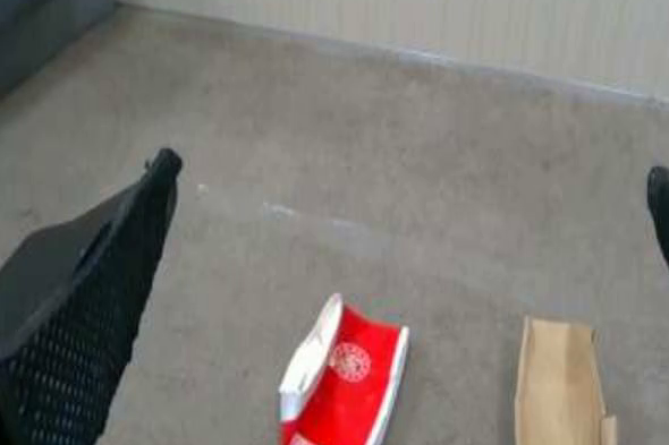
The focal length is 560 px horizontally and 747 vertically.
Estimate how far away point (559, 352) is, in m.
0.523
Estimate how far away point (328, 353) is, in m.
0.496
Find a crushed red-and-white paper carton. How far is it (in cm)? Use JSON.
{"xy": [344, 376], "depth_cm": 52.4}
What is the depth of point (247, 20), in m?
1.087
